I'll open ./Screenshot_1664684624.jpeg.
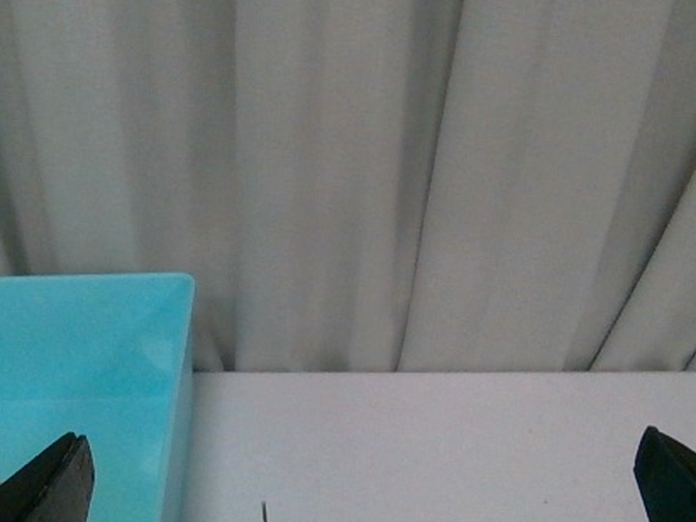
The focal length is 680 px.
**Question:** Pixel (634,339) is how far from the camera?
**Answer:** 53.8 cm

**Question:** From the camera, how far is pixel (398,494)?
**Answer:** 42.7 cm

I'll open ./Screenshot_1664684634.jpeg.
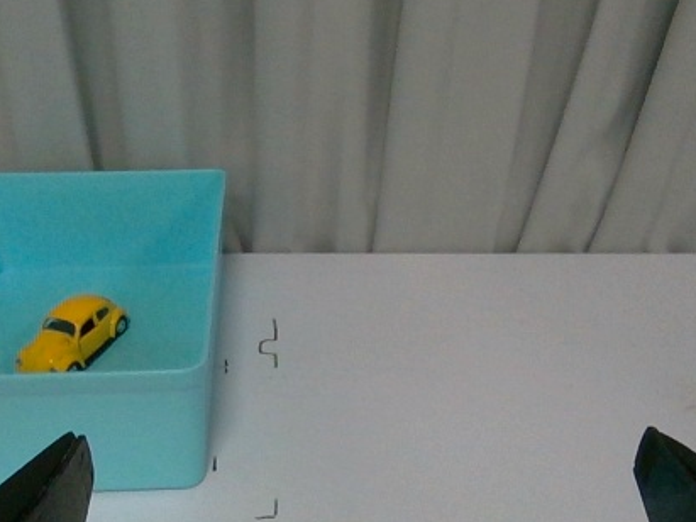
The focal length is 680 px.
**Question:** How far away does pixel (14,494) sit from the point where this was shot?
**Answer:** 7.9 cm

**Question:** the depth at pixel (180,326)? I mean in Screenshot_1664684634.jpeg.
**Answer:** 55.6 cm

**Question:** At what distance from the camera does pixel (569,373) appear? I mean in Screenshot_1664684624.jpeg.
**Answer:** 54.7 cm

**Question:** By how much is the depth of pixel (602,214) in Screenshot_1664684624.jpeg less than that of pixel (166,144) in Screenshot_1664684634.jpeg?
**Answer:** 12.9 cm

